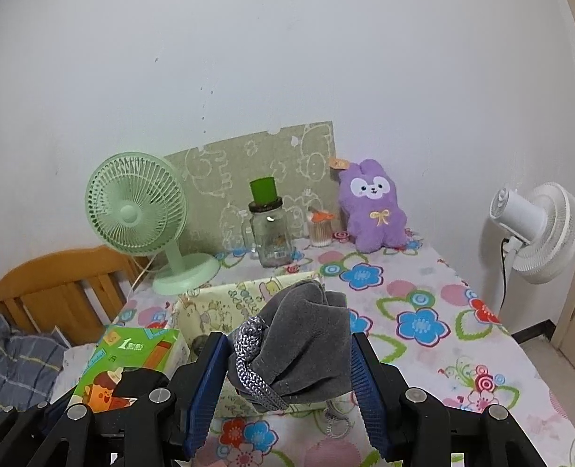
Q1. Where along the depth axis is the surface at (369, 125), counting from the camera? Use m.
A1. Roughly 0.662 m.

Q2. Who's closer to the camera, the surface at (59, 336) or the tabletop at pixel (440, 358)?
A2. The tabletop at pixel (440, 358).

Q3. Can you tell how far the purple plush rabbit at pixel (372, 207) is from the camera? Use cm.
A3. Roughly 60.5 cm.

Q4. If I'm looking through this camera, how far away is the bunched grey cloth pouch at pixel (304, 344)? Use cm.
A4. Roughly 9.9 cm.

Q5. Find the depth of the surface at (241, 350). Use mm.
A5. Roughly 102 mm.

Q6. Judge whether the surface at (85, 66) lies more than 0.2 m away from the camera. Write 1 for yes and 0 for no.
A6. 1

